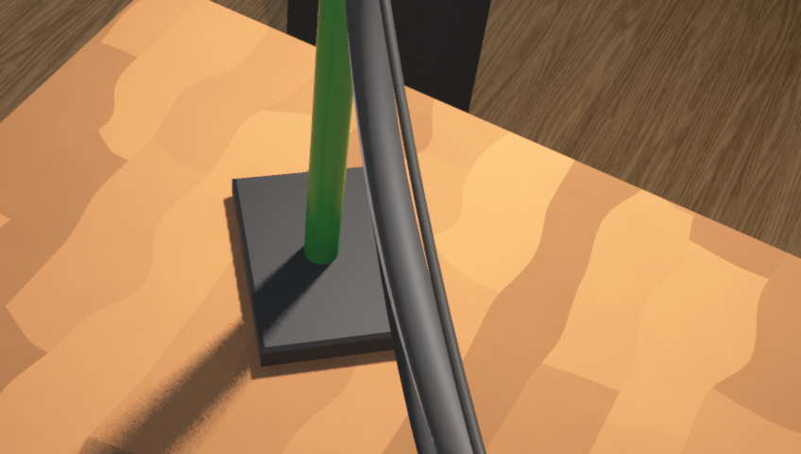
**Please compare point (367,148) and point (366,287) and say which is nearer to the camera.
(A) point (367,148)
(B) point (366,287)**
A

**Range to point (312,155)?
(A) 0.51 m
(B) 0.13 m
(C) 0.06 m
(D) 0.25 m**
A

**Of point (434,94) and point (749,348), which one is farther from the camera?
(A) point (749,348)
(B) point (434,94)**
B

